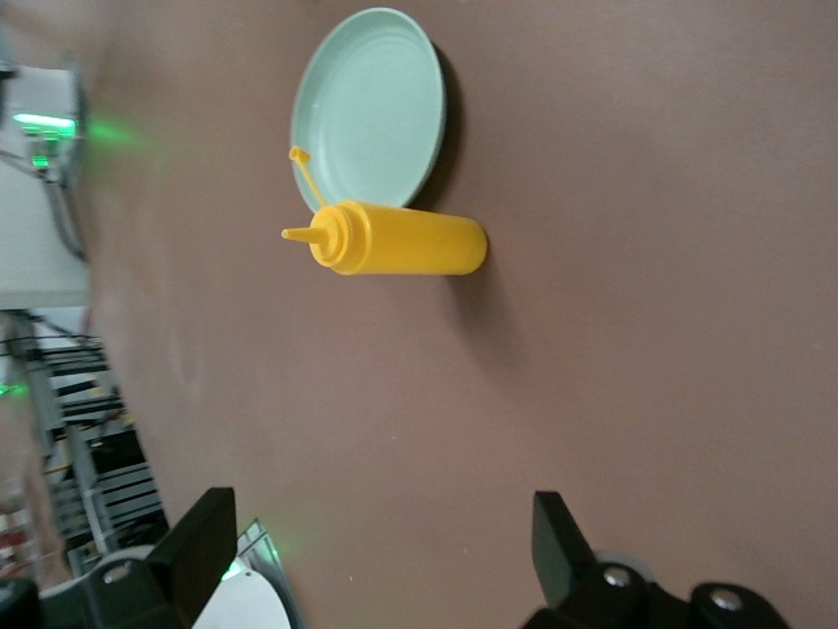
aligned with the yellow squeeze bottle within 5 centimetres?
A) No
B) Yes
A) No
